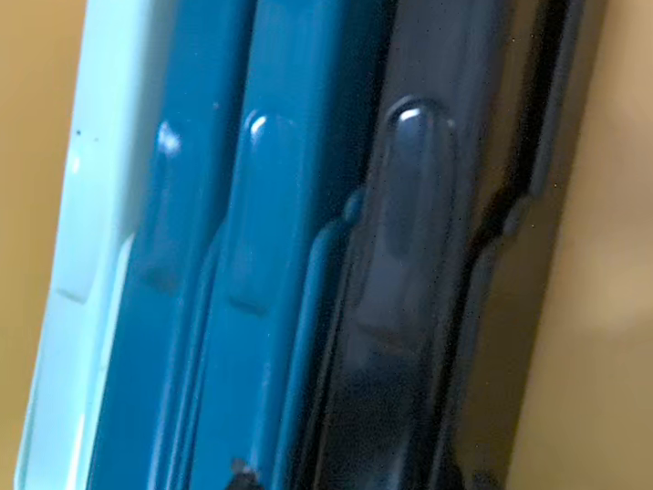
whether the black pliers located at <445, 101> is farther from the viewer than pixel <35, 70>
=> Nope
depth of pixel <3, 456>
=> The camera is 17.5 cm from pixel <3, 456>.
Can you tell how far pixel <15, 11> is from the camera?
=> Estimated at 15.1 cm.
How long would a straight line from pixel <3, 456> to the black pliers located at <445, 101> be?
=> About 15.1 cm.
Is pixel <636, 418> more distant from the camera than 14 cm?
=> Nope
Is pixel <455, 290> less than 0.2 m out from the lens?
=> Yep
